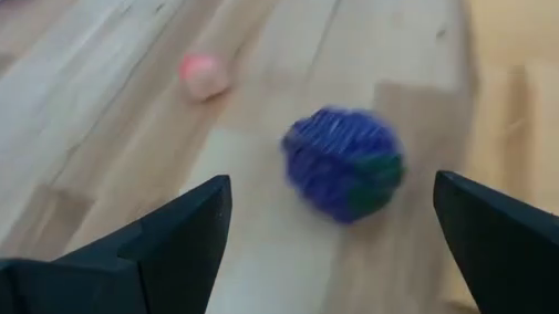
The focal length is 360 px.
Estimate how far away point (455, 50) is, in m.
0.227
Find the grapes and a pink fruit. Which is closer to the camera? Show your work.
Grapes: at (343, 164), depth: about 13.7 cm
Pink fruit: at (204, 73), depth: about 20.9 cm
Depths: 13.7 < 20.9
Closer to the camera: grapes
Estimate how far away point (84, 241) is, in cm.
18.0
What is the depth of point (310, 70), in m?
0.230
